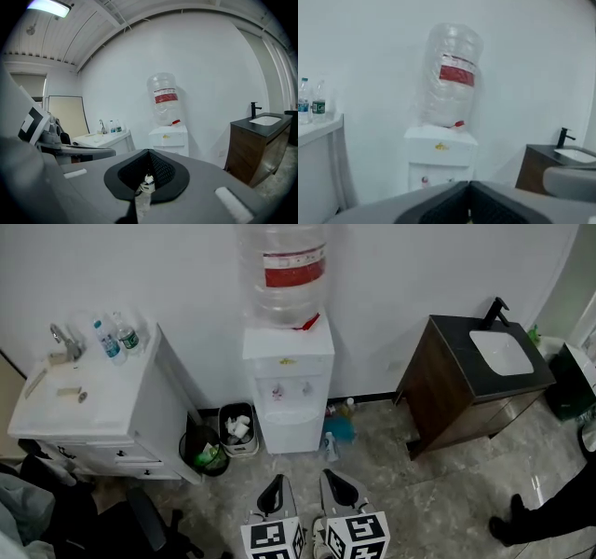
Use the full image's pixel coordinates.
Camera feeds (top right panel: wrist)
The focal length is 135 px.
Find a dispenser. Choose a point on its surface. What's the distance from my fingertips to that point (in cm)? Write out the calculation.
Where the fingertips would meet: at (473, 176), depth ≈ 11.0 cm
Dispenser: at (437, 159), depth ≈ 48.2 cm
Forward = object depth − fingertip depth = 48.2 − 11.0 = 37.2 cm
Right of the fingertips ≈ -10.5 cm
Down from the fingertips ≈ 11.5 cm
Total distance = √(forward² + right² + down²) = √(37.2² + (-10.5)² + 11.5²) = 40.3 cm
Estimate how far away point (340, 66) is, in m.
0.54
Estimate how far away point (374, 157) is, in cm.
65.1
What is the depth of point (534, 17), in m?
0.84
